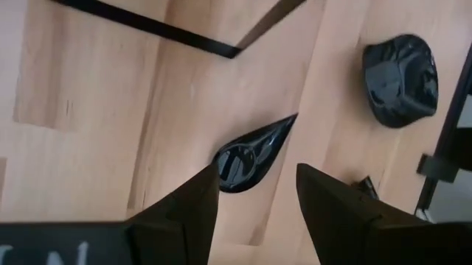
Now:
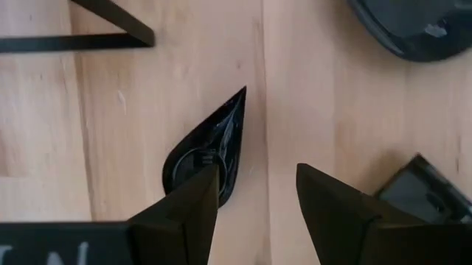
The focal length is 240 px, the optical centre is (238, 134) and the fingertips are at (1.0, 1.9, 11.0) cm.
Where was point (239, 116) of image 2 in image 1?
[282, 137]
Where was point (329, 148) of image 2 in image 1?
[321, 160]
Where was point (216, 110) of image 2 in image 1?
[267, 125]
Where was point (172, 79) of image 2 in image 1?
[236, 87]
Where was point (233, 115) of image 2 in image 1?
[277, 134]
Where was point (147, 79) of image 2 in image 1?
[216, 81]
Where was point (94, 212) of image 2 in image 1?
[136, 176]
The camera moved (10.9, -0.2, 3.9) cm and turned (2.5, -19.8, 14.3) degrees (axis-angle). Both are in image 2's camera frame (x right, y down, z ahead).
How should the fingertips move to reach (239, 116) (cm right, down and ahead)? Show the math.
Same point in image 1: (282, 137)
Lens distortion: small
Corrected for the turn = (282, 137) rotated by (-2.5, 19.8, -14.3) degrees = (377, 125)
Disparity in x = 377 - 239 = 138 px
Pixels from centre = 377 - 238 = 139 px
Depth = (focal length * move right - pixels from centre * move ahead) / disparity = (240 * 10.9 - 139 * 3.9) / 138 = (2616 - 542.1) / 138 = 2073.9 / 138 = 15.0 cm
Right of the camera = (x - centre x) * depth / focal length = (239 - 238) * 15.0 / 240 = 0.1 cm
Down from the camera = (y - centre y) * depth / focal length = (116 - 134) * 15.0 / 240 = -1.1 cm
From the fingertips = (right, down, depth) - fingertips = (0.1, -1.1, 15.0) - (1.0, 1.9, 11.0) = (-0.9, -3.0, 4.0) cm
Between the fingers? no
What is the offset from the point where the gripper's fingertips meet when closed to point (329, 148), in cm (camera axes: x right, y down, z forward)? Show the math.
Same point in image 1: (321, 160)
Lens distortion: small
Corrected for the turn = (321, 160) rotated by (-2.5, 19.8, -14.3) degrees = (438, 139)
Disparity in x = 438 - 329 = 109 px
Pixels from centre = 438 - 238 = 200 px
Depth = (focal length * move right - pixels from centre * move ahead) / disparity = (240 * 10.9 - 200 * 3.9) / 109 = (2616 - 780) / 109 = 1836 / 109 = 16.8 cm
Right of the camera = (x - centre x) * depth / focal length = (329 - 238) * 16.8 / 240 = 6.4 cm
Down from the camera = (y - centre y) * depth / focal length = (148 - 134) * 16.8 / 240 = 1.0 cm
From the fingertips = (right, down, depth) - fingertips = (6.4, 1.0, 16.8) - (1.0, 1.9, 11.0) = (5.4, -0.9, 5.8) cm
Between the fingers? no
